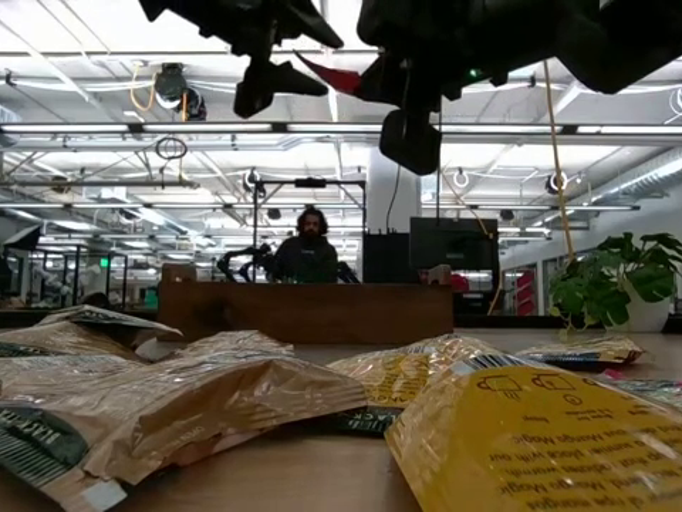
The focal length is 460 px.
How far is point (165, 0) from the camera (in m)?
0.47
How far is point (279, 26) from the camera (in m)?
0.51
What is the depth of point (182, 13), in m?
0.47
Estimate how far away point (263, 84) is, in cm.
47.7
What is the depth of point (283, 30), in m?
0.52
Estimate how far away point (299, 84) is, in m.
0.47
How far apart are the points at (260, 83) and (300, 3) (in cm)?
8.4
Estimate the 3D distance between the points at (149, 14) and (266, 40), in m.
0.13
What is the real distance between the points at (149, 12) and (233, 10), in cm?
10.2
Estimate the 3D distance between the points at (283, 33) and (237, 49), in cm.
8.0
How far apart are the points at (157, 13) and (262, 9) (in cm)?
12.9
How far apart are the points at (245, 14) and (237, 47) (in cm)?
3.3
